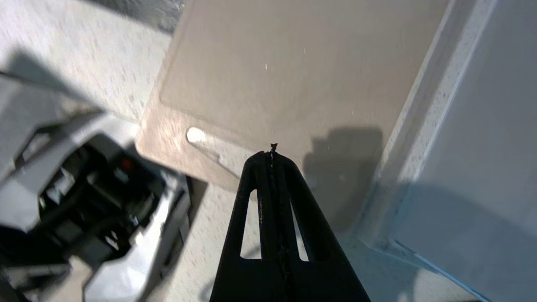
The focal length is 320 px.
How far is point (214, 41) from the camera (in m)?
0.324
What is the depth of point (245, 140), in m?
0.333
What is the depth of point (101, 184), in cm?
97.6
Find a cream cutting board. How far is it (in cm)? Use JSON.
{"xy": [296, 69], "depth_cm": 32.0}
